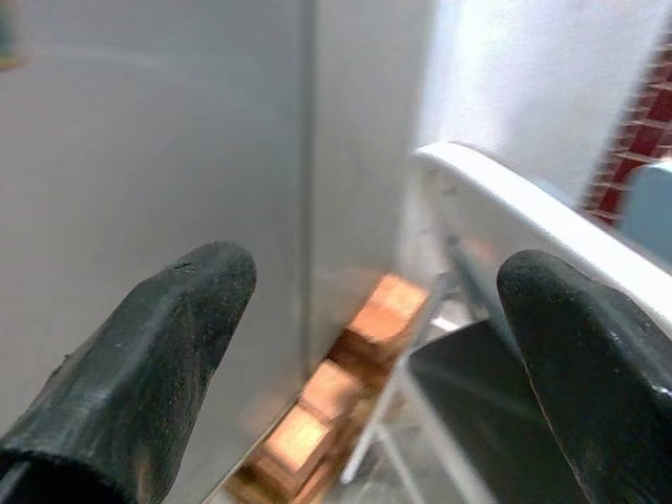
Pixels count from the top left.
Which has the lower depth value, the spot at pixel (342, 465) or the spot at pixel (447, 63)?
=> The spot at pixel (447, 63)
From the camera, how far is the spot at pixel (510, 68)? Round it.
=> Around 65 centimeters
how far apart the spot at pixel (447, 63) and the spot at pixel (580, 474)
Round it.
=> Around 72 centimeters
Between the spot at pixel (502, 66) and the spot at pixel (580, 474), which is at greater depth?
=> The spot at pixel (502, 66)
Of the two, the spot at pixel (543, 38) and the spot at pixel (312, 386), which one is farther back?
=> The spot at pixel (312, 386)
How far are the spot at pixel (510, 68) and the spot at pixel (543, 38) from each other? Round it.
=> Around 6 centimeters
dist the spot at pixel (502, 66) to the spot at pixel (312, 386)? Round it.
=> Around 62 centimeters
